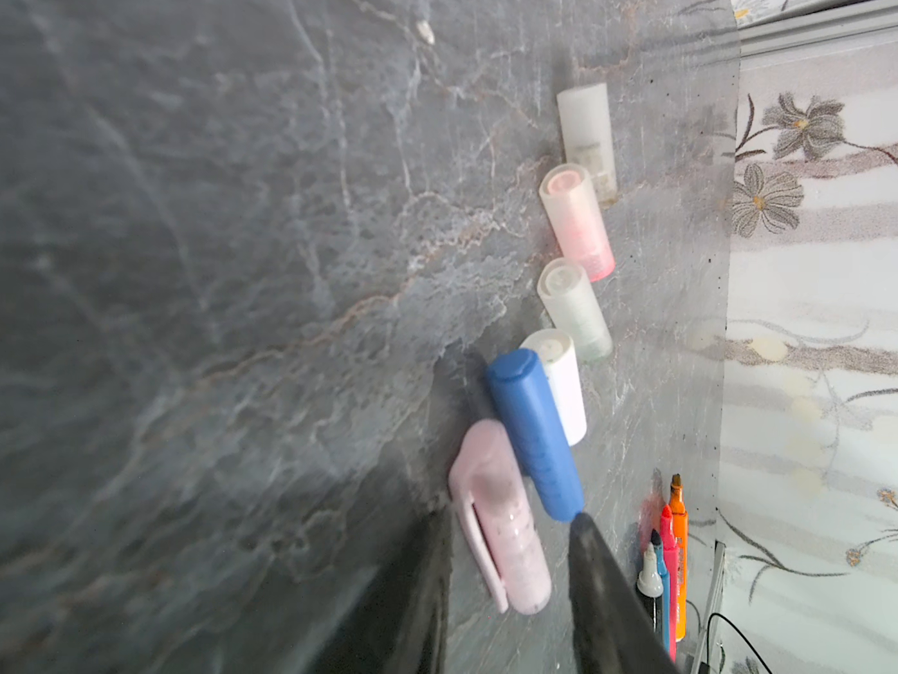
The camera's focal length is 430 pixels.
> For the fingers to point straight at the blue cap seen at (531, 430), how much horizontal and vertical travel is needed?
0.008 meters to the right and 0.011 meters up.
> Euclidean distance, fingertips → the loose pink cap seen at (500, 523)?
The fingertips are 0.007 meters from the loose pink cap seen at (500, 523).
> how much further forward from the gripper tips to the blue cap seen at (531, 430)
Still 0.017 meters.
